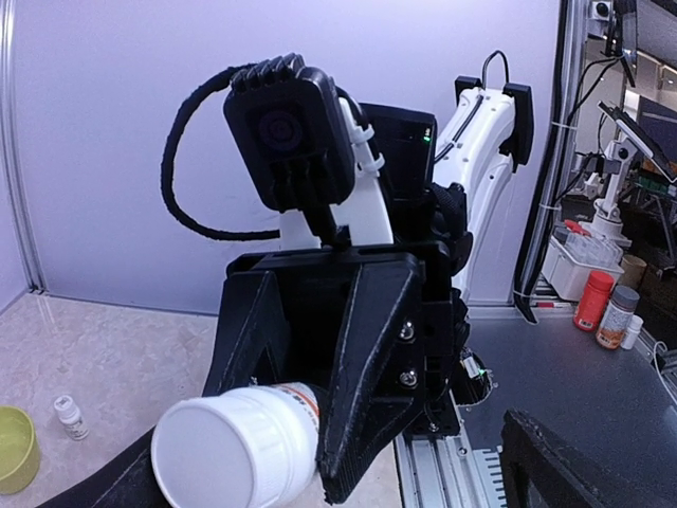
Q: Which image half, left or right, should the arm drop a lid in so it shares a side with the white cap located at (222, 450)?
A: left
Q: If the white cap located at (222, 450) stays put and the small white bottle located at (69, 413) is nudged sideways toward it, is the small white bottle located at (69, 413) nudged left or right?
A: right
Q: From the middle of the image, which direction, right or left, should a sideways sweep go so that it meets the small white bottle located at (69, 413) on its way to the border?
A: left
